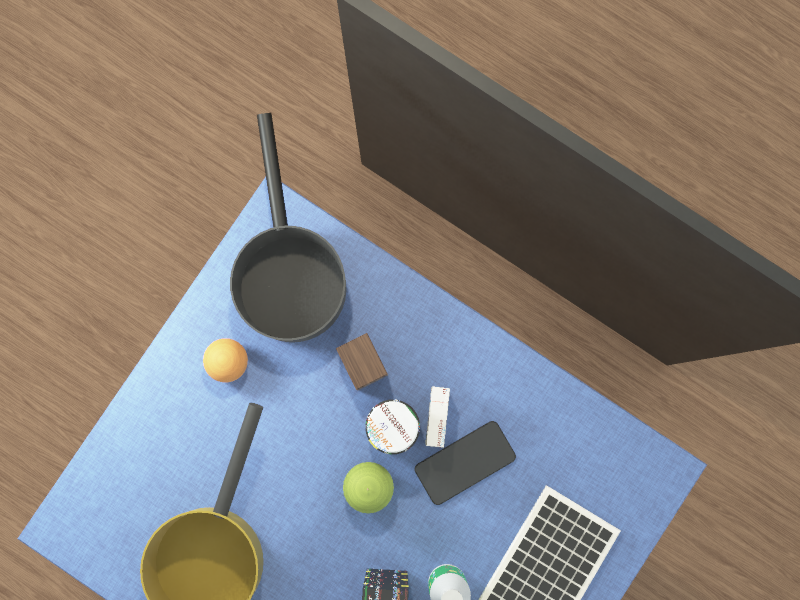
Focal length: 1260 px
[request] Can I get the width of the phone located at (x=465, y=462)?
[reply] around 7 cm
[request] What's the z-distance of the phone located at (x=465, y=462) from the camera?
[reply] around 191 cm
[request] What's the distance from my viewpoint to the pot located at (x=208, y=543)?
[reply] around 190 cm
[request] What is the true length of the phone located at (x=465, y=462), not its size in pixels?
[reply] around 14 cm
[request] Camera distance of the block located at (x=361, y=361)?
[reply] around 186 cm
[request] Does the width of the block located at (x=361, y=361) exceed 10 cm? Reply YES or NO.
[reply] NO
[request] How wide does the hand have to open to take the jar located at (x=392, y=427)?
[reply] around 8 cm
